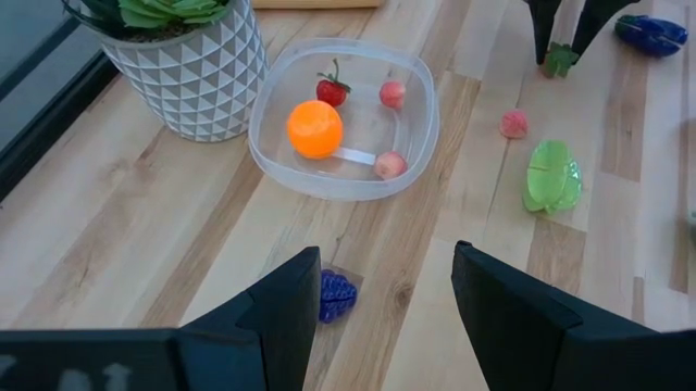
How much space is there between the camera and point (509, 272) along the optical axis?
8.4cm

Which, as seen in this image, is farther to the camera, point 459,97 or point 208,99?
point 459,97

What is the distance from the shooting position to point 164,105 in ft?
1.045

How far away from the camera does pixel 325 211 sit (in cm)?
33.9

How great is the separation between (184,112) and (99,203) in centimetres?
12.8

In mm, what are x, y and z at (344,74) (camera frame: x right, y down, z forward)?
(-8, -145, 409)

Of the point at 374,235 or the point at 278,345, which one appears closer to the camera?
the point at 278,345

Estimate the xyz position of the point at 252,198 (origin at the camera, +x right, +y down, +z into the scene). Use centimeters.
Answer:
(-9.7, -0.1, 34.6)

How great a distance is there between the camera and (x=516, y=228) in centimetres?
33.0

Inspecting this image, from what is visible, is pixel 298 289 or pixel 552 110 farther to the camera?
pixel 552 110

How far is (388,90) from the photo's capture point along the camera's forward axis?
36.5 cm

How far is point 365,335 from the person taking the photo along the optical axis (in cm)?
29.2

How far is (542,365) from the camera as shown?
0.063m

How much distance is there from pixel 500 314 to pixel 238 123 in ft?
1.093

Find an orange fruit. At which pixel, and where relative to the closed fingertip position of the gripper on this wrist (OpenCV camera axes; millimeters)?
[315,128], offset (-42, -83, 211)

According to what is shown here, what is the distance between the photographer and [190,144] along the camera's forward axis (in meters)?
0.372

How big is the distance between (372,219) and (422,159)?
0.074m

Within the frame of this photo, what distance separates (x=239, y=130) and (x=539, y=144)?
301mm
